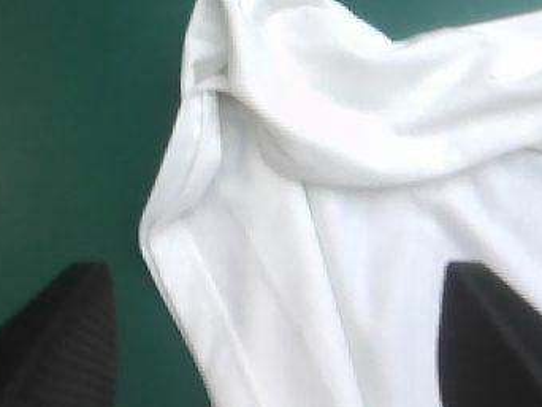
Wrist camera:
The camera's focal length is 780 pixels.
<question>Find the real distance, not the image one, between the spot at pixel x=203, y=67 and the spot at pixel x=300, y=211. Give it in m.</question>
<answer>0.084 m</answer>
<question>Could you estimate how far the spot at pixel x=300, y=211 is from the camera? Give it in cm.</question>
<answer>36.9 cm</answer>
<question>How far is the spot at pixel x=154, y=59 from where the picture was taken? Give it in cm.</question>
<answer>39.9 cm</answer>
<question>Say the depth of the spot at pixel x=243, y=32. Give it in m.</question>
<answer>0.377 m</answer>
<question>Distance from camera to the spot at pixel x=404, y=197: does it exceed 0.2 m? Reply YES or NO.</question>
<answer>YES</answer>
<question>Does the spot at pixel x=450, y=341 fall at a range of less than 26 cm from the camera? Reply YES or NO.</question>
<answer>YES</answer>
